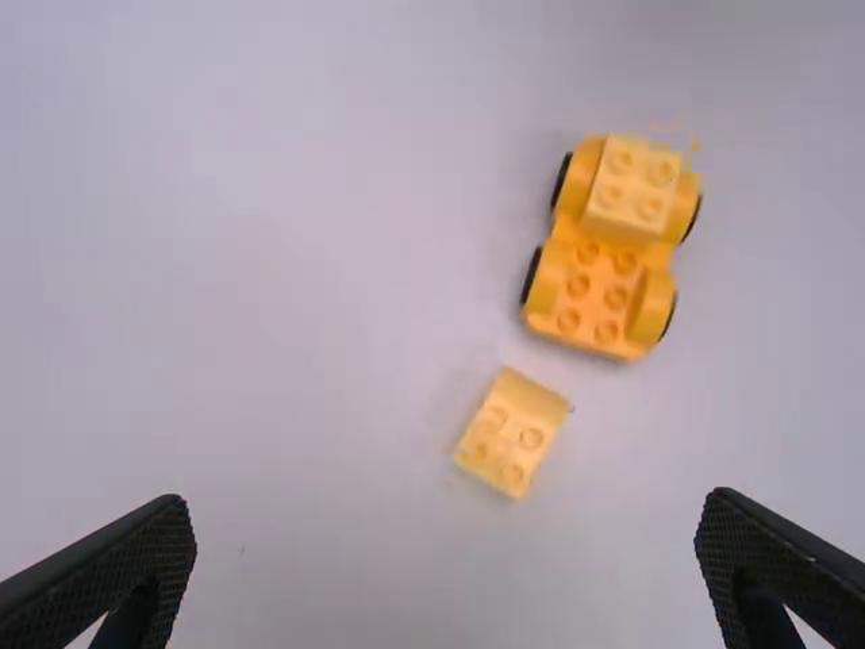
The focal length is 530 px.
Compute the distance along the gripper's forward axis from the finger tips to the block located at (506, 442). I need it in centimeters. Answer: 9.6 centimeters.
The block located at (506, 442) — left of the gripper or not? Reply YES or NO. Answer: NO.
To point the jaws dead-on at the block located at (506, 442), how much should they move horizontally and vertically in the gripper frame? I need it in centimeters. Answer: Right: 2.4 centimeters, down: 5.8 centimeters.
